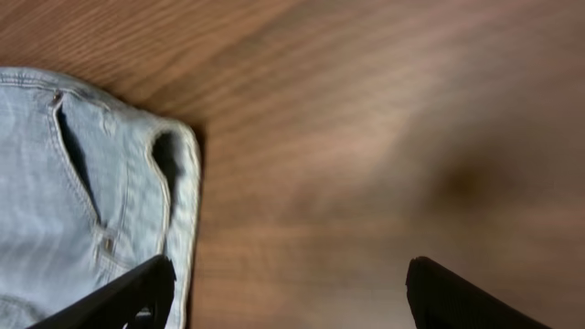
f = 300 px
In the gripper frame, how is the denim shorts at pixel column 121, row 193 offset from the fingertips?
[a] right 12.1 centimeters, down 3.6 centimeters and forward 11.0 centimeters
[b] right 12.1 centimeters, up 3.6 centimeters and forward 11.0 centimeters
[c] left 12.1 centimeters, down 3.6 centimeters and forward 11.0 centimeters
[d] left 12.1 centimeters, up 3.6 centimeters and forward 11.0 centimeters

c

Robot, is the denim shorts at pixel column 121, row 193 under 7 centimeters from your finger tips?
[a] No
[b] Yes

a

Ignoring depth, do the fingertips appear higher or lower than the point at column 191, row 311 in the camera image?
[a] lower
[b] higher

b

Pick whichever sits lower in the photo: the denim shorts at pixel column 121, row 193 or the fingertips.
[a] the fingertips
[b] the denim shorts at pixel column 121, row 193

a

